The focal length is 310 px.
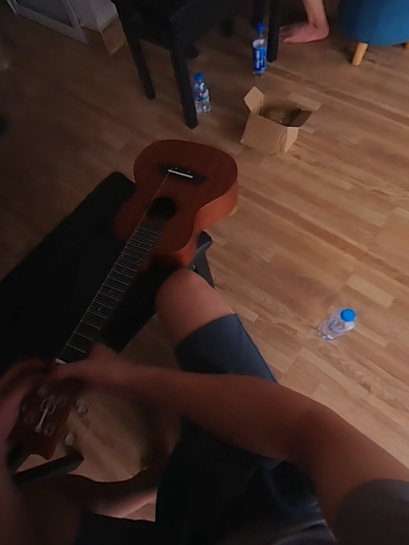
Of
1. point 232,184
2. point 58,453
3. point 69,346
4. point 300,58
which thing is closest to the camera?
point 69,346

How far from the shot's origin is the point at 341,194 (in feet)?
3.971

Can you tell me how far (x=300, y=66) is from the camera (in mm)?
1571

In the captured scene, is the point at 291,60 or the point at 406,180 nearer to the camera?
the point at 406,180

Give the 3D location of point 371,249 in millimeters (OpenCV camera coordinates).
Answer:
(586, -81, 1103)

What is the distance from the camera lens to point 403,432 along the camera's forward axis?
0.900 metres

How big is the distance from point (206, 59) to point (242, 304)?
1.339 metres

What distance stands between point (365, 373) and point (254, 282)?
44.9 cm

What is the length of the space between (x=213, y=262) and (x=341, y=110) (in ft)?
3.113

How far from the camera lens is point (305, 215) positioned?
119.5 centimetres

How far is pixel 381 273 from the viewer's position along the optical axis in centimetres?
107.1

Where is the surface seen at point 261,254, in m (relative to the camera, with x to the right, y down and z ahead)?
(0.212, -0.066, 1.161)

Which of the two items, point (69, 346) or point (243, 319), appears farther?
point (243, 319)

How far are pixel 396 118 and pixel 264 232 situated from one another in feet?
2.568

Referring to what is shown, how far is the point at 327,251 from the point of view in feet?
3.683

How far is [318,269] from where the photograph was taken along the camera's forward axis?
1102 millimetres

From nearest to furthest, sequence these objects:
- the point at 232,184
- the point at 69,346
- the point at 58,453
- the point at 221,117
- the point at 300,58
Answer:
the point at 69,346, the point at 232,184, the point at 58,453, the point at 221,117, the point at 300,58

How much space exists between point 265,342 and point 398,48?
5.255ft

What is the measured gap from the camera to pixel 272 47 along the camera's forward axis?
157.3 cm

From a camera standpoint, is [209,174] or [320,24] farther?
[320,24]

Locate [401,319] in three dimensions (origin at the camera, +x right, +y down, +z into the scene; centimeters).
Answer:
(63.3, 15.0, 101.0)

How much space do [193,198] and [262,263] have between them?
60.6 cm

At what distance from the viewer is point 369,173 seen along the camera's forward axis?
1.244 m
